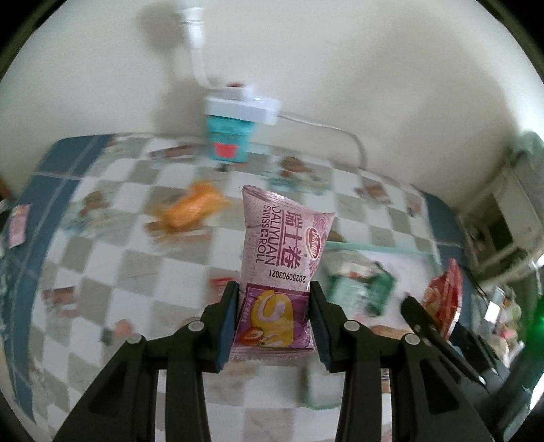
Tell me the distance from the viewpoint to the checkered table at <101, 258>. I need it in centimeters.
~23.7 cm
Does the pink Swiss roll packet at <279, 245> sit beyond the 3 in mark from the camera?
Yes
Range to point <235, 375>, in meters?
~0.211 m
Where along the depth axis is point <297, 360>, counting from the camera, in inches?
~9.2 in
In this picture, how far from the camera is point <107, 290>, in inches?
~8.6 in
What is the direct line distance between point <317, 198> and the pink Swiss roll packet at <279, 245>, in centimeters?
~28.2 cm
